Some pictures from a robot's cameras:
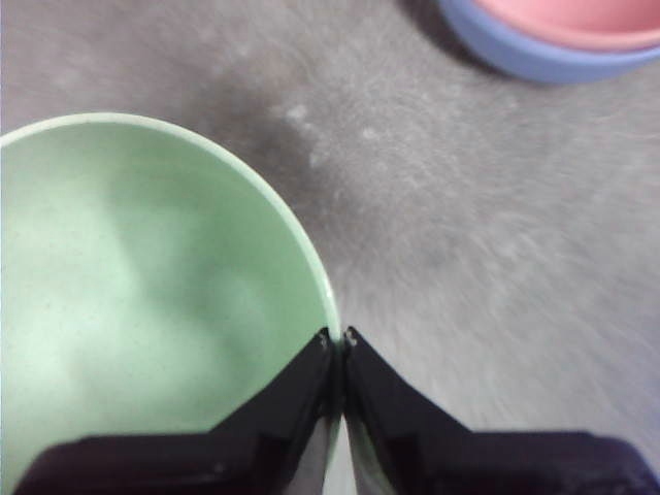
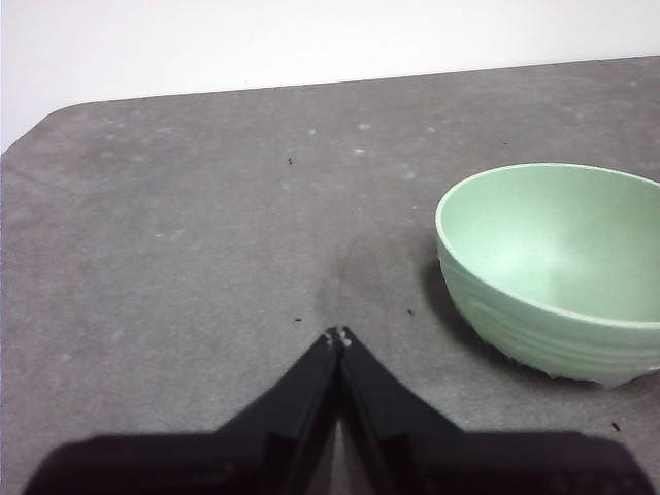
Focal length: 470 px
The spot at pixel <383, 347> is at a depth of 28 centimetres.
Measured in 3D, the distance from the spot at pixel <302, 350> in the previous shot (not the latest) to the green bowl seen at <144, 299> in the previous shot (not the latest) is 8 centimetres.
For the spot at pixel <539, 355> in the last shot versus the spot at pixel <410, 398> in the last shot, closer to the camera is the spot at pixel <410, 398> in the last shot.
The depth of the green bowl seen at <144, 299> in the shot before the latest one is 17 centimetres.
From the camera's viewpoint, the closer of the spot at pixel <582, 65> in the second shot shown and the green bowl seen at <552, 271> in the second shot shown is the green bowl seen at <552, 271> in the second shot shown.
